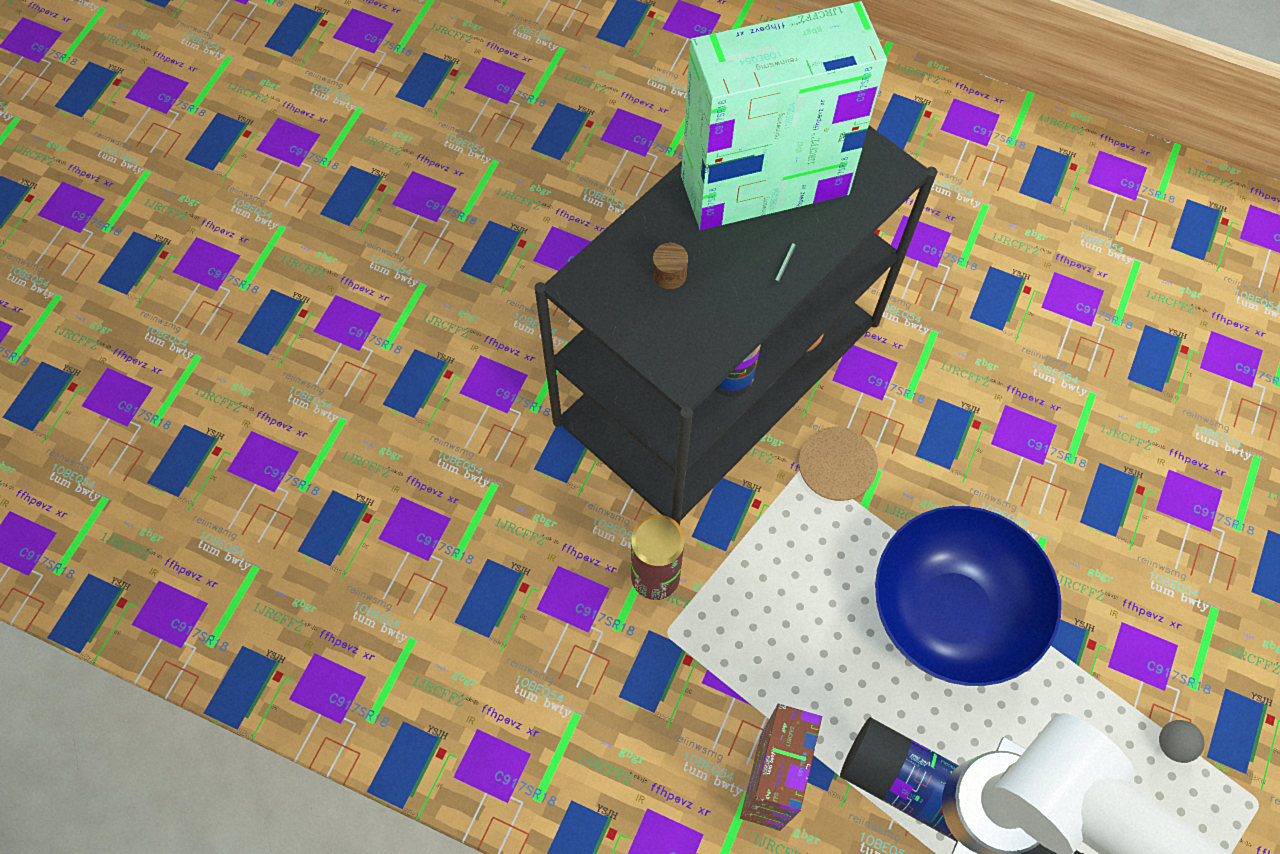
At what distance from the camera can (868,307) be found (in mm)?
1529

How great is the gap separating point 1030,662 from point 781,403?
1.279 ft

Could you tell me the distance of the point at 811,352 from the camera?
1.493 metres

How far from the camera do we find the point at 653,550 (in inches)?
49.92

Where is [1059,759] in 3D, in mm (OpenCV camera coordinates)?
(293, 232, 898)

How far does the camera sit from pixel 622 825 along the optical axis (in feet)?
4.246

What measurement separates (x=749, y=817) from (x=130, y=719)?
1.345 metres

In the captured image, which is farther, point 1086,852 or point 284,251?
point 284,251

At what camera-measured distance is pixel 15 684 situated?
2.208 m

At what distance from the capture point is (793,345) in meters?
1.327

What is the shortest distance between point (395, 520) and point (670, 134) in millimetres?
601

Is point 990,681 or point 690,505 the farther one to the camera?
point 690,505

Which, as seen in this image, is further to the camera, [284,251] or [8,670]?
[8,670]

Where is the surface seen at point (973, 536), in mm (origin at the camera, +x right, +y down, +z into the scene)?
(361, 118, 1391)

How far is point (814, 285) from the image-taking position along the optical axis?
1.182m

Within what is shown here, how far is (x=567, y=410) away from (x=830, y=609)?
1.205 ft

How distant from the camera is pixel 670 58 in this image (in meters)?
1.671
